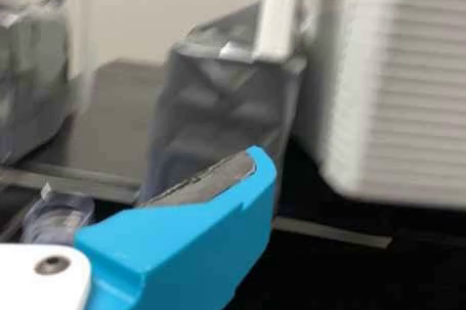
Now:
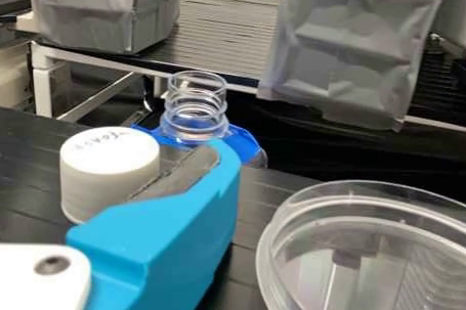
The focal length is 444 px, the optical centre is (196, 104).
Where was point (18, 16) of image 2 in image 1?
out of view
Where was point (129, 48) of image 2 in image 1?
[10, 153]
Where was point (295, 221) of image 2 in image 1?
out of view
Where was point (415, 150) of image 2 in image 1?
hidden
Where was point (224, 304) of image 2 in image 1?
out of view
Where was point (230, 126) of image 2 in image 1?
hidden
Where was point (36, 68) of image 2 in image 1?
out of view
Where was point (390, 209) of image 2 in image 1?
out of view
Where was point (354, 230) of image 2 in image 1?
out of view
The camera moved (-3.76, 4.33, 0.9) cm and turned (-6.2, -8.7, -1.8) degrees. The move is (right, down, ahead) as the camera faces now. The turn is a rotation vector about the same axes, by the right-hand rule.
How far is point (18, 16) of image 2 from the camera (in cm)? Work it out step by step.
In image 1: out of view, so can't triangulate
Depth: about 41.4 cm
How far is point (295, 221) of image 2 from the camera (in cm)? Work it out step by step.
In image 1: out of view, so can't triangulate
Depth: about 17.0 cm
